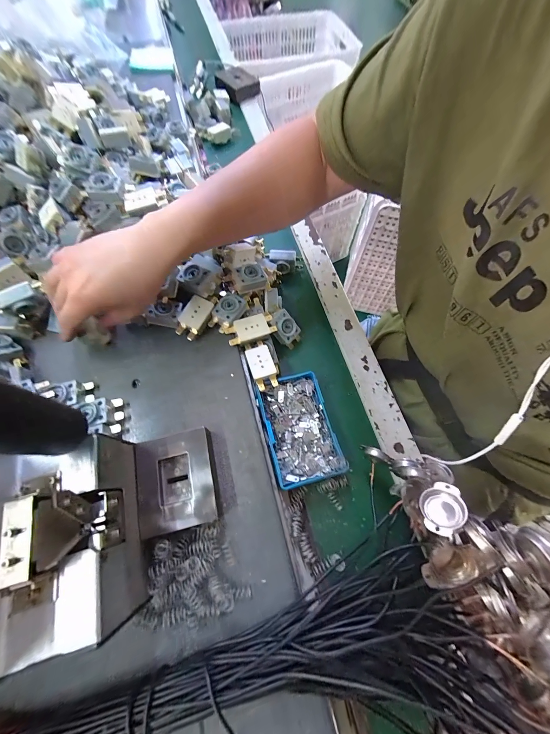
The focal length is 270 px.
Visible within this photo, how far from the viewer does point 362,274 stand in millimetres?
1029

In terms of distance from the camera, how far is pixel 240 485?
0.264 m

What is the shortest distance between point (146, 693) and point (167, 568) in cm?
7.0

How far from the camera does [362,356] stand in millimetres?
355

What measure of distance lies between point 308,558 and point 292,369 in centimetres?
19.8

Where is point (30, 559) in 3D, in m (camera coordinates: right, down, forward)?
(-0.139, 0.109, 0.156)

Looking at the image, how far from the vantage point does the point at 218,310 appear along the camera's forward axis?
32.2 centimetres

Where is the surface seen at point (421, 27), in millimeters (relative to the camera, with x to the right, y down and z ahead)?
(101, -232, 188)

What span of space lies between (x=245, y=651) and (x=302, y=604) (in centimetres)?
5.1

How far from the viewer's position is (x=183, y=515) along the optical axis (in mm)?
235

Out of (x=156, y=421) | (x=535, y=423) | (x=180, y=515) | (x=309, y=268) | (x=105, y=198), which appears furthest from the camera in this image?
(x=309, y=268)

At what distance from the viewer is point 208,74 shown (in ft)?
1.965

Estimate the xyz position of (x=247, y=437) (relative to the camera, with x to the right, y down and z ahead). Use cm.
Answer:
(-2.9, 7.3, 28.7)

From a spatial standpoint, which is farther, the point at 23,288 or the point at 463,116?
the point at 23,288

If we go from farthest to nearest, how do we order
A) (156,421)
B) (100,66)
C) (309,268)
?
1. (100,66)
2. (309,268)
3. (156,421)

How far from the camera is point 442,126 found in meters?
0.209

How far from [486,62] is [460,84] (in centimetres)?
1.6

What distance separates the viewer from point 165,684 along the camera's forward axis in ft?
0.631

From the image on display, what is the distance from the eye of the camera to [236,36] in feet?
3.777

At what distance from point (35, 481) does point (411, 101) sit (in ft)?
1.289

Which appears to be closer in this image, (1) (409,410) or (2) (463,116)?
(2) (463,116)

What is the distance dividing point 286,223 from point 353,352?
0.586ft

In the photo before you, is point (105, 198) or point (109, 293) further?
point (105, 198)
